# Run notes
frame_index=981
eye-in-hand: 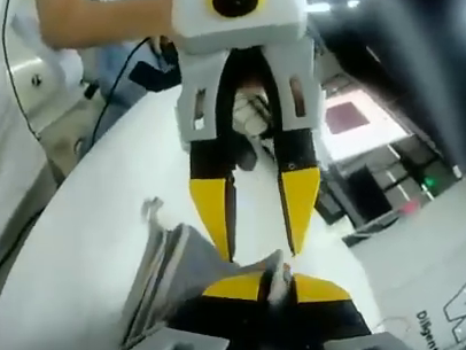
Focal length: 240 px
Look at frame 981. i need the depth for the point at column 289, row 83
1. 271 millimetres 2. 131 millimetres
2
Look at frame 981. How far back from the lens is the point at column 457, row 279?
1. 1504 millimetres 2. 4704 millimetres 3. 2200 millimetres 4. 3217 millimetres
1
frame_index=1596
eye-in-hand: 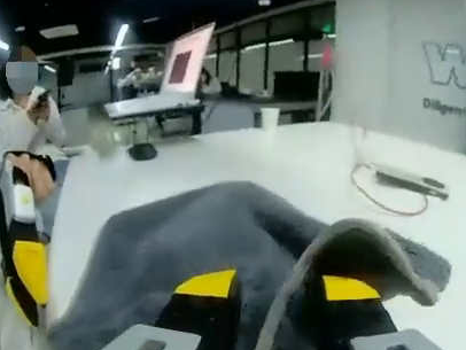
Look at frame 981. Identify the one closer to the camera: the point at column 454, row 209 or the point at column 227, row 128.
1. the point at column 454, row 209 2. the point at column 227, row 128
2
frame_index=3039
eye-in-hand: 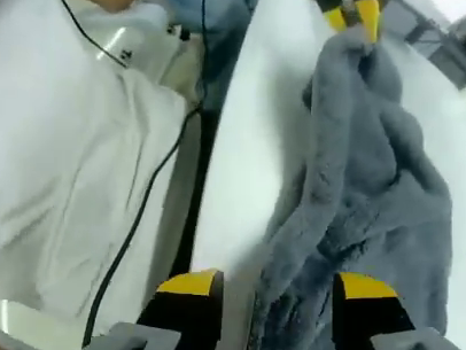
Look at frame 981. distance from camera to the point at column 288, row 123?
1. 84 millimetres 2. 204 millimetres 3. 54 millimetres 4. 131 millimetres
4
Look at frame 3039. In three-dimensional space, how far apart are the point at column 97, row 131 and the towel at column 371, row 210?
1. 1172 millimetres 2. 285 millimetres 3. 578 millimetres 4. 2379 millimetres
2
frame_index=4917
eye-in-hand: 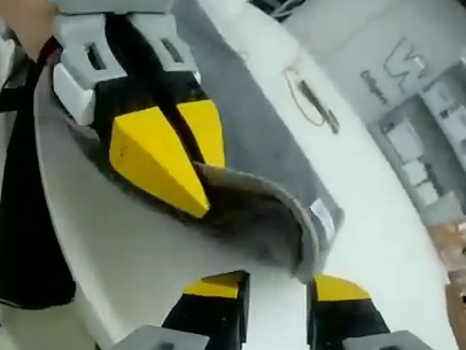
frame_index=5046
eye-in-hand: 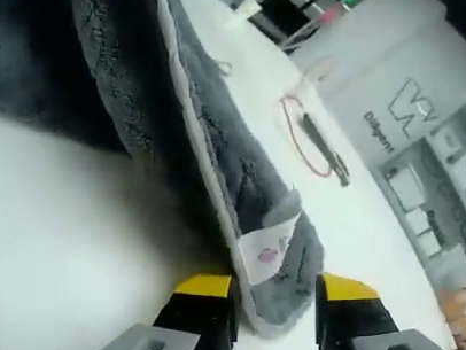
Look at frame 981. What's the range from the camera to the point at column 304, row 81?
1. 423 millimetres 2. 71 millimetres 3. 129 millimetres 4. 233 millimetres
3
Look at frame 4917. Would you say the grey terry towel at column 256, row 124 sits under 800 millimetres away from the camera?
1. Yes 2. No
1
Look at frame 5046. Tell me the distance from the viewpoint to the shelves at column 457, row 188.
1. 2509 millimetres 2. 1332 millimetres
2
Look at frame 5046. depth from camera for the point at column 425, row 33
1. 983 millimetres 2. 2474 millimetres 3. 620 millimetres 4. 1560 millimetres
4
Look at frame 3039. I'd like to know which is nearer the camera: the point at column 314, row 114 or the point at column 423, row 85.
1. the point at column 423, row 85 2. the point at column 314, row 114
2
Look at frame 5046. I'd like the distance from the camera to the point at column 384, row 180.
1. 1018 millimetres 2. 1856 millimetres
2
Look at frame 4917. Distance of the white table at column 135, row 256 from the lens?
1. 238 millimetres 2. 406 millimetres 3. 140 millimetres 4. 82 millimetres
3
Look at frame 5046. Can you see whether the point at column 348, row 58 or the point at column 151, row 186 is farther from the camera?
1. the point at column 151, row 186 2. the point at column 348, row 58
2
